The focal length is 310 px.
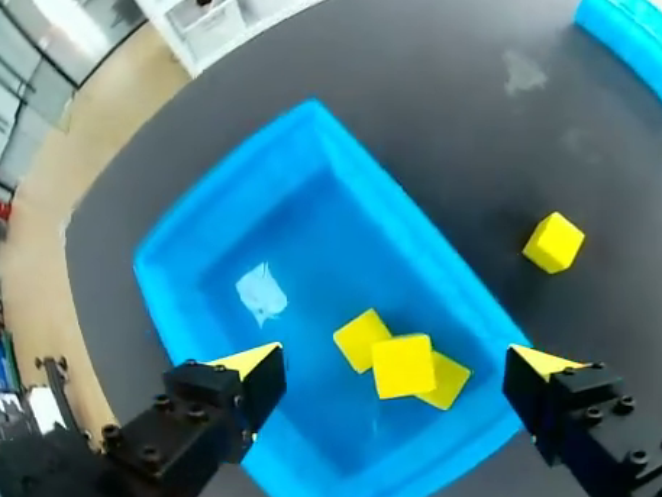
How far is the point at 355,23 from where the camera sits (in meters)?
0.285

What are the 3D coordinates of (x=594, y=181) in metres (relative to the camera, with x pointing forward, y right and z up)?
(0.190, 0.230, 0.059)

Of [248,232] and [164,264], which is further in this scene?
[248,232]

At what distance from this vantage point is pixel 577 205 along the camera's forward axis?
0.192 meters

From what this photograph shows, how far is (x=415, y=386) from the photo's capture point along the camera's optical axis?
0.457 ft

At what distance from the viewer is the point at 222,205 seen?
0.206 metres

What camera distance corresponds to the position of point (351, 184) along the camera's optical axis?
0.215 m

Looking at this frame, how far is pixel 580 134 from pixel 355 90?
223 mm

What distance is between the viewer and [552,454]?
5.2 cm

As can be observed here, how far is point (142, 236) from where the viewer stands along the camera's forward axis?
0.922 ft

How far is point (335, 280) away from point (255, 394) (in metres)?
0.140

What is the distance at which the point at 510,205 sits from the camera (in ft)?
0.676

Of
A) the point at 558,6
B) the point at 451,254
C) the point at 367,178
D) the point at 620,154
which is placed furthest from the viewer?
the point at 558,6

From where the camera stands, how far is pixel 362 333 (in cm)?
18.0

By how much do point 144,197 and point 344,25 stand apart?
29.7 centimetres

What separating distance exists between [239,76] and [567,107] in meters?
0.355

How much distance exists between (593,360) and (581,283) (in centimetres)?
6.7

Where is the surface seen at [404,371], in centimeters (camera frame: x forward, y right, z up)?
(14.2, 3.5, -6.3)

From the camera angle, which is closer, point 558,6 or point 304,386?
point 304,386

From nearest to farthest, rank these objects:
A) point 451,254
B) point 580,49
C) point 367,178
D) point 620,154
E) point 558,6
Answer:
point 451,254
point 367,178
point 620,154
point 580,49
point 558,6

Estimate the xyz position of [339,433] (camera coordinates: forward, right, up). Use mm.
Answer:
(198, 0, -138)

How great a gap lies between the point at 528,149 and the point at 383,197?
0.158 m

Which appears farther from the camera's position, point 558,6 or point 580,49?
point 558,6
